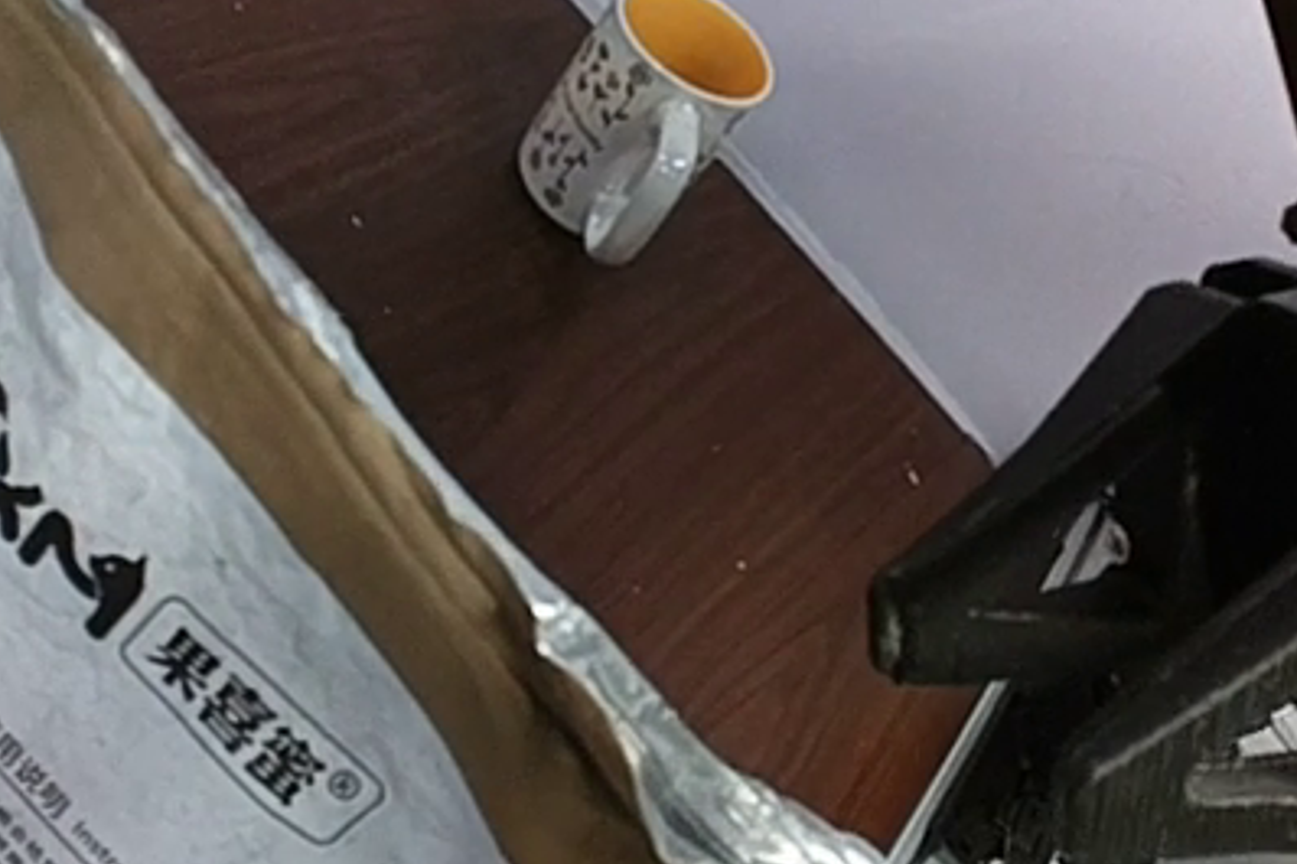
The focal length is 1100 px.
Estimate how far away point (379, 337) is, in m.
0.464
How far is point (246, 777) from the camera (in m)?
0.134
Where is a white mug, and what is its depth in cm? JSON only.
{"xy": [666, 115], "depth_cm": 47.8}
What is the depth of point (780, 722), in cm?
49.2
